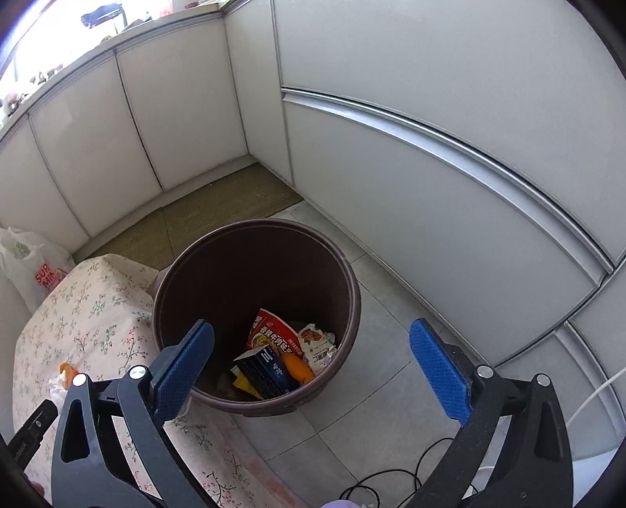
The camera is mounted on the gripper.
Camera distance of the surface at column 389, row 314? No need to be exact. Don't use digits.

Fifty-four centimetres.

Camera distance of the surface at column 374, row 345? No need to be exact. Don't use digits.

Forty-nine centimetres.

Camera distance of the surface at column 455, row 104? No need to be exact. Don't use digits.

Twenty-one centimetres.

